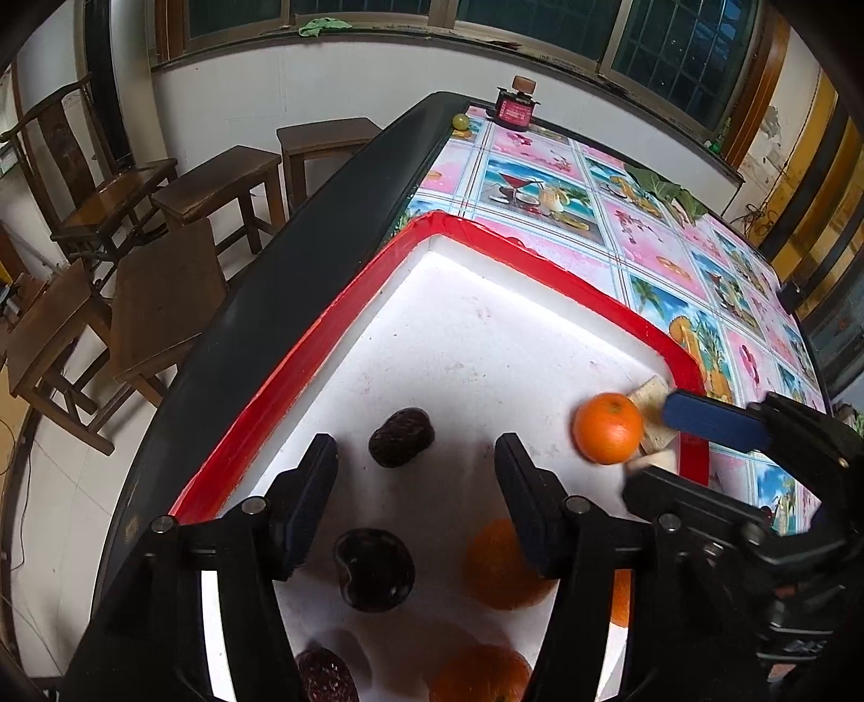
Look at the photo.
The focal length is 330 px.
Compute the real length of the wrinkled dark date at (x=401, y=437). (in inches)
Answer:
1.1in
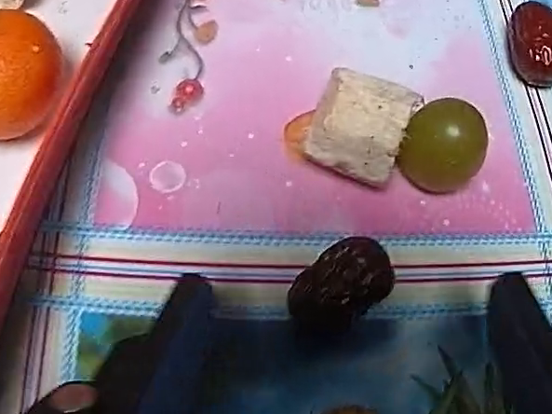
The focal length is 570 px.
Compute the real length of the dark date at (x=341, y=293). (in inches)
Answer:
1.1in
